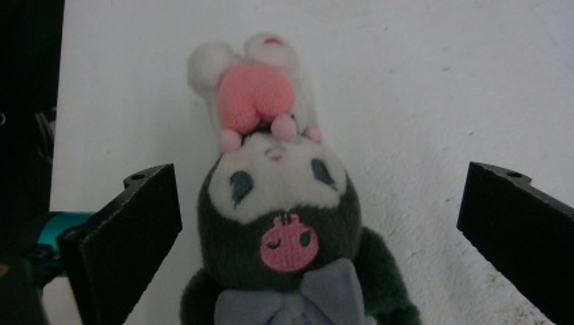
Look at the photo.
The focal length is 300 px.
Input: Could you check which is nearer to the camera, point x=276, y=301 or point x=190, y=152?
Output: Point x=276, y=301
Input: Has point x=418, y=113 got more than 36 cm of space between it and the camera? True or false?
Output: False
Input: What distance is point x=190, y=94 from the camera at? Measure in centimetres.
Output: 16.8 cm
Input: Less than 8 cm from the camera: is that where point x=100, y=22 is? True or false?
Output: False
